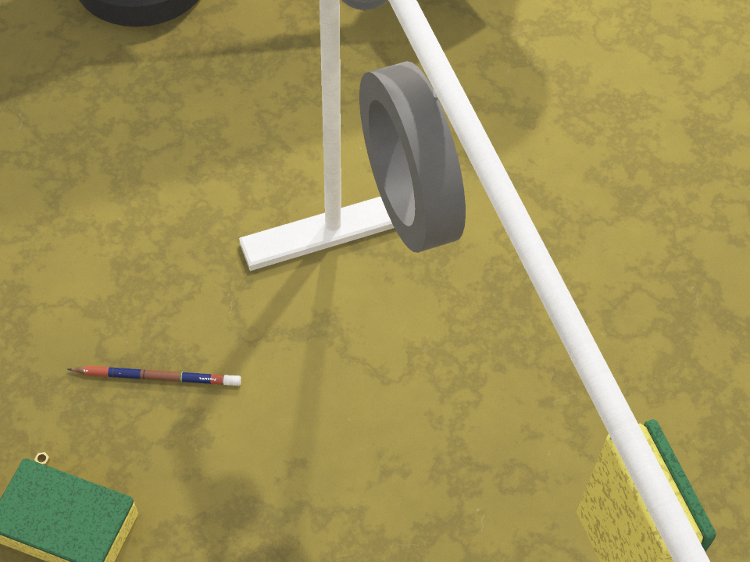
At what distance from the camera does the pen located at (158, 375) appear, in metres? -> 1.05 metres.
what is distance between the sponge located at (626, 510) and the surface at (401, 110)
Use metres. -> 0.25 metres.
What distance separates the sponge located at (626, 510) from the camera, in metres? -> 0.62 metres.
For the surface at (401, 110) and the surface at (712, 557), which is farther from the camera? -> The surface at (712, 557).
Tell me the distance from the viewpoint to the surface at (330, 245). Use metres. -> 1.13 metres.
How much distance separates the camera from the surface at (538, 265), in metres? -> 0.63 metres.
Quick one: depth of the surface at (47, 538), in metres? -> 0.96 metres.
